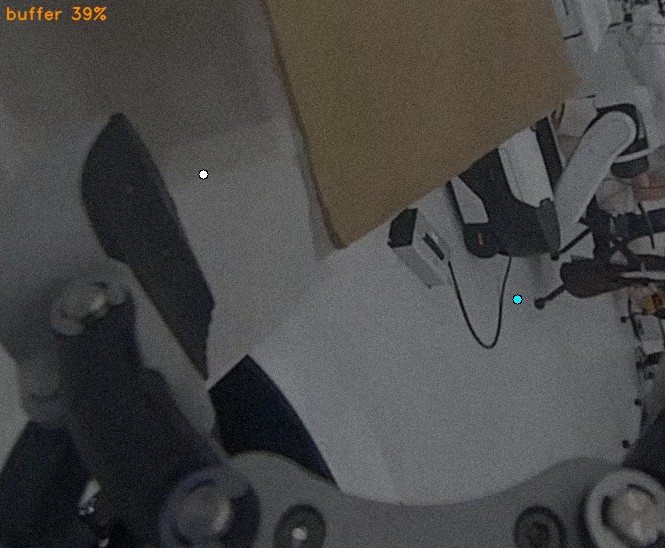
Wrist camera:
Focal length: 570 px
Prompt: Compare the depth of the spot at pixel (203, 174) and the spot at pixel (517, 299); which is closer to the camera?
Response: The spot at pixel (203, 174).

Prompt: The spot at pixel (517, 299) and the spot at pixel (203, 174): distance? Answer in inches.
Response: Around 98.5 in.

